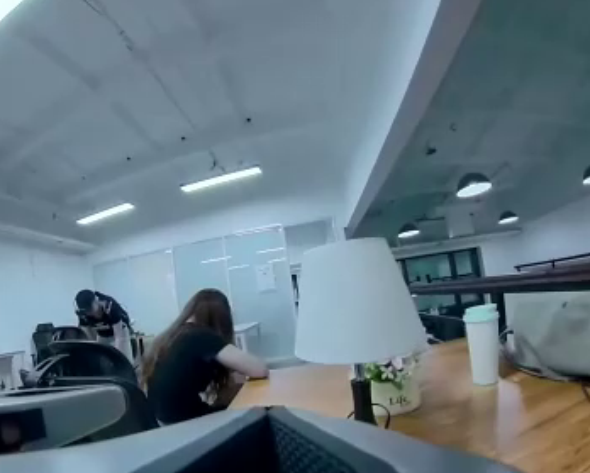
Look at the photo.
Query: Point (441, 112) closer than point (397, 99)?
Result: no
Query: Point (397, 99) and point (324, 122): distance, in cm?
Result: 251 cm
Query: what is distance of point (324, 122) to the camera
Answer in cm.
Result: 399 cm
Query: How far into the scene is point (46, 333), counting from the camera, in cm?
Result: 314 cm
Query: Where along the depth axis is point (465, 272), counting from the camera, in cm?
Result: 542 cm
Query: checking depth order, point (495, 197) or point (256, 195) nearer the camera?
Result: point (256, 195)
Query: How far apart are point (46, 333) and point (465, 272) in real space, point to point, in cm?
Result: 875 cm
